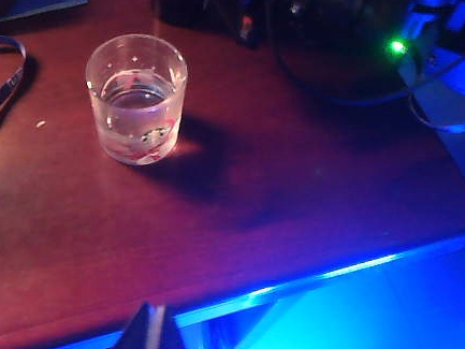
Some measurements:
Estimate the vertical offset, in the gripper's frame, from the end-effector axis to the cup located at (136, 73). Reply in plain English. You'd move 0.091 metres down.
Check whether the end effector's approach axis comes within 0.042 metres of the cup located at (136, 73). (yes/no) no
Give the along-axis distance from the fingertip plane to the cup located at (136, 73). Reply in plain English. 0.321 metres more.
